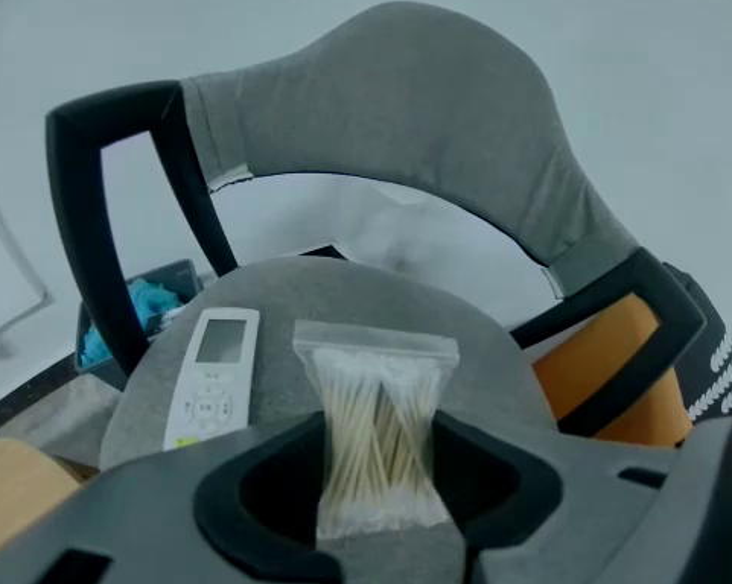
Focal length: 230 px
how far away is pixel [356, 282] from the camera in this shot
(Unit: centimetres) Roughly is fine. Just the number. 28
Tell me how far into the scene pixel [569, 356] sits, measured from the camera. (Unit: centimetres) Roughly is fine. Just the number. 42
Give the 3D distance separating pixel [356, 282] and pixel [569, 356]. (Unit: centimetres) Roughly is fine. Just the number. 54
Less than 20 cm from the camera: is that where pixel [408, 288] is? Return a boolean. False
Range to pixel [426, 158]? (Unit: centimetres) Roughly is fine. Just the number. 30
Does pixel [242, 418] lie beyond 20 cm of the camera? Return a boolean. False
